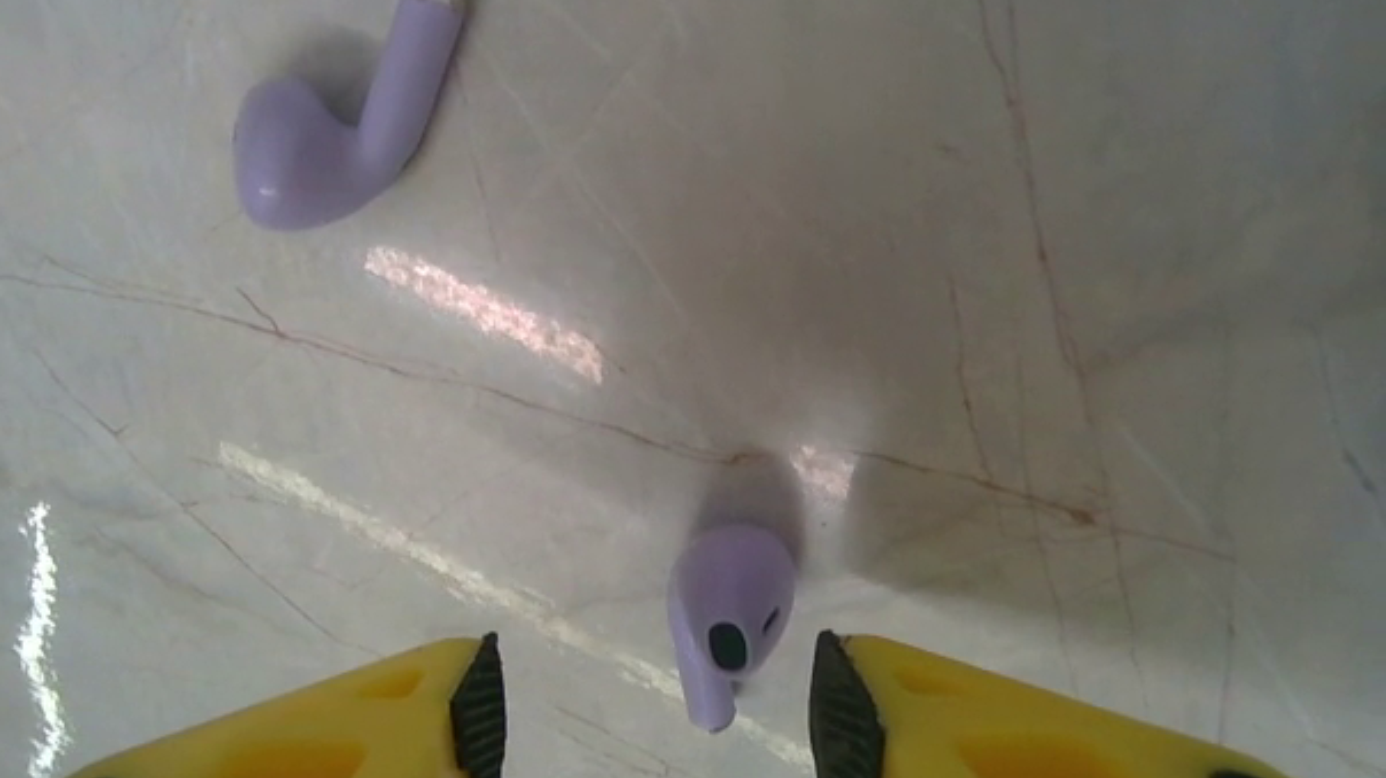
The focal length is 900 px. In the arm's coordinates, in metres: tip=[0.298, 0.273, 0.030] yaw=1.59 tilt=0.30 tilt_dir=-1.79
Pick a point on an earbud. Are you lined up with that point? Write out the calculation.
Earbud: at (726, 627)
Where the gripper would land: (672, 639)
Gap right in the picture ~ 0.007 m
Gap up in the picture ~ 0.005 m
Picture right, in the arm's axes = (cos(yaw), sin(yaw)) = (cos(1.59), sin(1.59)) = (-0.019, 1.000)
Picture up, in the arm's axes = (-sin(yaw), cos(yaw)) = (-1.000, -0.019)
Move = gap right * picture right + gap up * picture up = 0.007 * (-0.019, 1.000) + 0.005 * (-1.000, -0.019) = (-0.005, 0.007) m
Goal = tip + move = (0.298, 0.273) + (-0.005, 0.007) = (0.293, 0.280) m
Length of the move = sqrt((-0.005)**2 + 0.007**2) = 0.009 m
Lined up (within 0.02 m)? 0.009 < 0.02, so yes
